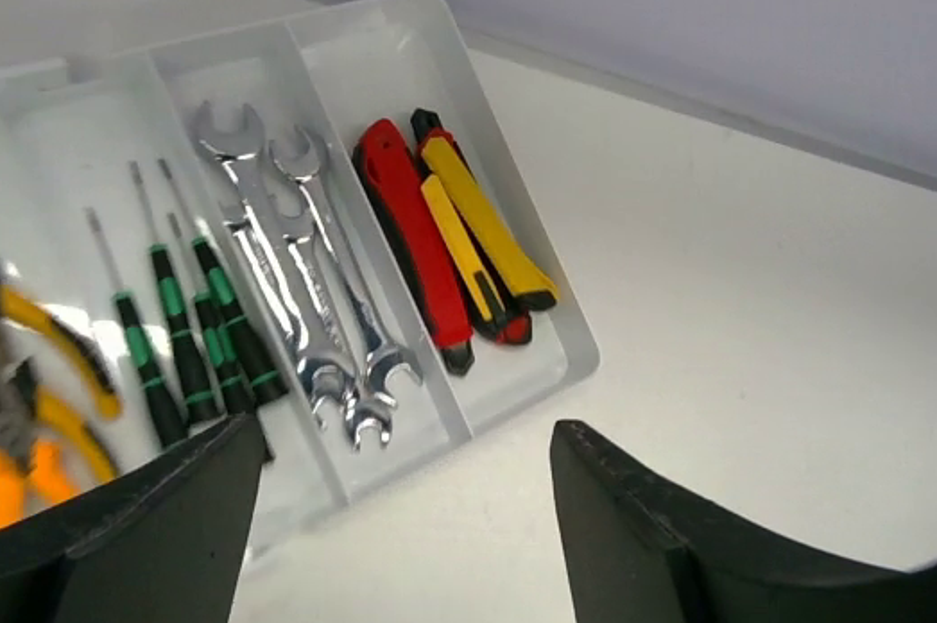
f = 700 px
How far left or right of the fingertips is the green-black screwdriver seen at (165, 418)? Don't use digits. thirteen centimetres to the left
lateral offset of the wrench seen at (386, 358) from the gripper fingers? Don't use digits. two centimetres to the left
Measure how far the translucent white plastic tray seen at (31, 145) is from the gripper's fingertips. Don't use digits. thirty-one centimetres
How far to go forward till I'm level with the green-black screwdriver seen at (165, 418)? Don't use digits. eleven centimetres
